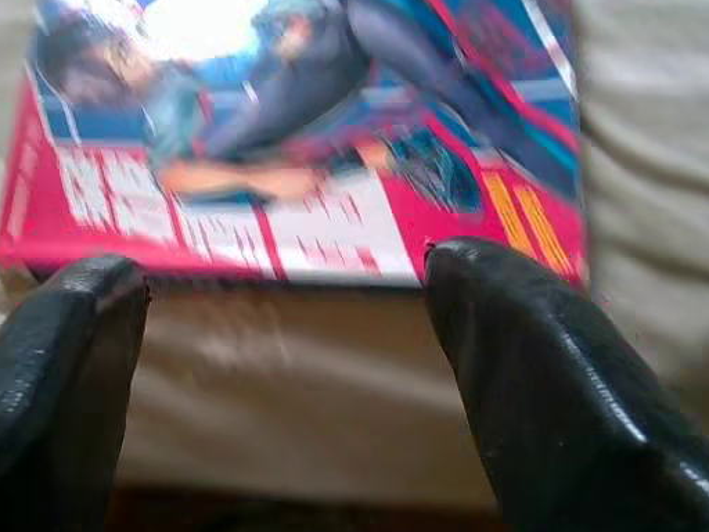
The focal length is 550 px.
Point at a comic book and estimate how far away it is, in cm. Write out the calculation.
Location: (236, 136)
Opposite edges: (13, 139), (576, 139)
Size in the image = 576 - 13 = 563 px
Real size ≈ 20.6 cm
Depth = focal length * real size / size in the image = 550 * 20.6 / 563 = 20.1 cm
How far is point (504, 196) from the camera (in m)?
0.179
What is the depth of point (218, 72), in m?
0.210
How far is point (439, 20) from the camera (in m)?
0.199
